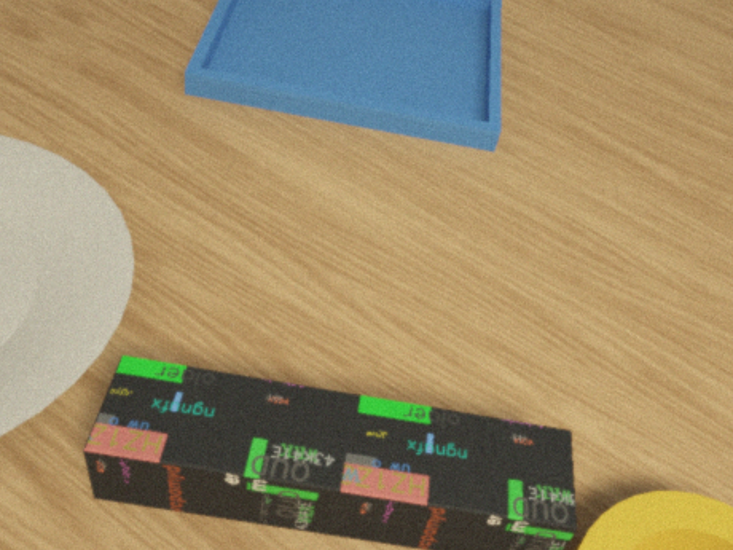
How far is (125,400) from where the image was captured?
32.7 centimetres

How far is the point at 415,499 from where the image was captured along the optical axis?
31.4 centimetres

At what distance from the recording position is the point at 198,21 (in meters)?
0.576

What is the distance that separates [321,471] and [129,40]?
0.353 metres

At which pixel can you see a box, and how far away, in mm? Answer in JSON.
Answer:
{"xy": [332, 463], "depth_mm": 320}

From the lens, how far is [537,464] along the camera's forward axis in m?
0.331

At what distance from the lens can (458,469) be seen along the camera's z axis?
1.065ft

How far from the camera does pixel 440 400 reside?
0.393m

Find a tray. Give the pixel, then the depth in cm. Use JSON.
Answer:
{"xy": [354, 47], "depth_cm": 57.6}

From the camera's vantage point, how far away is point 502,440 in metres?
0.336

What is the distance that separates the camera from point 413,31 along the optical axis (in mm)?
601

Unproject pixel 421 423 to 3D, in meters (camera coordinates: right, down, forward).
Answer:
(0.022, 0.060, 0.337)

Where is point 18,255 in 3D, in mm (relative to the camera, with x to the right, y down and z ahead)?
(-168, -9, 414)

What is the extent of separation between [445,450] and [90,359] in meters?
0.158
